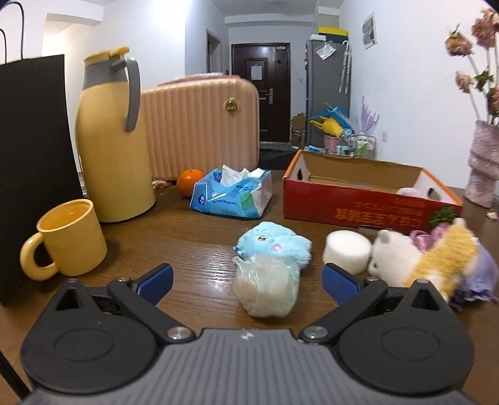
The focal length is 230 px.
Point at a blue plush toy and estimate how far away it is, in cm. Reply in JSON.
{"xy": [269, 238], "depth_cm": 27.8}
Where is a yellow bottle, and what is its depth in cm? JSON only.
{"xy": [111, 141], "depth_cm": 32.7}
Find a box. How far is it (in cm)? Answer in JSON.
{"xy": [335, 190], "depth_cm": 34.2}
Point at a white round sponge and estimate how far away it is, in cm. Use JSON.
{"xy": [347, 249], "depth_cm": 26.1}
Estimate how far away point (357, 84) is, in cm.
223.9
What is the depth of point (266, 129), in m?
4.624
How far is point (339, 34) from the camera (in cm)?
227.7
